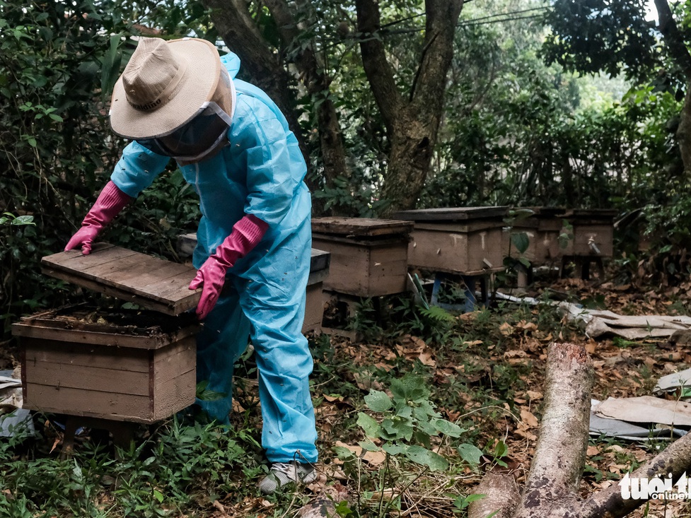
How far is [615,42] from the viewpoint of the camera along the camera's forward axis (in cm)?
908

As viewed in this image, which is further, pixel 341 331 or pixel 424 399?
pixel 341 331

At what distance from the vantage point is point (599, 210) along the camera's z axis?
294 inches

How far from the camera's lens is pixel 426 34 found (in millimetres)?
6592

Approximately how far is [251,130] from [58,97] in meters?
1.70

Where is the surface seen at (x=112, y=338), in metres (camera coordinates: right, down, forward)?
(-0.92, 0.31, 2.78)

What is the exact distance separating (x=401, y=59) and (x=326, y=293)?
532 centimetres

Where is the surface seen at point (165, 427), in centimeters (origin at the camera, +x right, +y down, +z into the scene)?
(-81, 76, 318)

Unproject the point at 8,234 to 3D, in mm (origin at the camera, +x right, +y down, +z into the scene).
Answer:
(-2045, -150, 4268)

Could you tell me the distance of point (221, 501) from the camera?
285 centimetres

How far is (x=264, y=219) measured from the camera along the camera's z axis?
2.98m

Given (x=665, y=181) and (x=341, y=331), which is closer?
(x=341, y=331)

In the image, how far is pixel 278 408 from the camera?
3.05 metres

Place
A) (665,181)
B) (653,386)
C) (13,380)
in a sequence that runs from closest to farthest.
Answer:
1. (13,380)
2. (653,386)
3. (665,181)

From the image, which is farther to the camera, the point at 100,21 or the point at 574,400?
the point at 100,21

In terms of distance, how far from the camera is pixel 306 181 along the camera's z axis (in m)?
6.25

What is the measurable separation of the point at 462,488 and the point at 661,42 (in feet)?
27.4

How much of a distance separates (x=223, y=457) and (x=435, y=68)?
449 cm

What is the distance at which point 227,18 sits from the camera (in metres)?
5.62

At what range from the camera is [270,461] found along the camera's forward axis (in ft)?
10.0

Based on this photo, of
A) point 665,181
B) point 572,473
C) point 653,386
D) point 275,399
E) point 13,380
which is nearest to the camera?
point 572,473

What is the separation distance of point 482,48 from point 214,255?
11.1 metres

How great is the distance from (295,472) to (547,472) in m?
1.05
